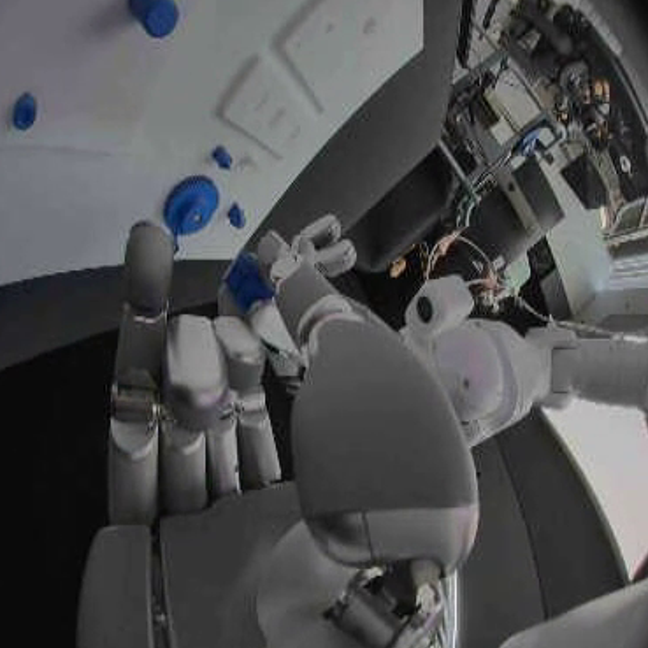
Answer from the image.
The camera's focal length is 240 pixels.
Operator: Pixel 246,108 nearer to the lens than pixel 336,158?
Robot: yes
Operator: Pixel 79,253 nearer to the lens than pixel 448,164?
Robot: yes
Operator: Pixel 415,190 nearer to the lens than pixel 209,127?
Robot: no
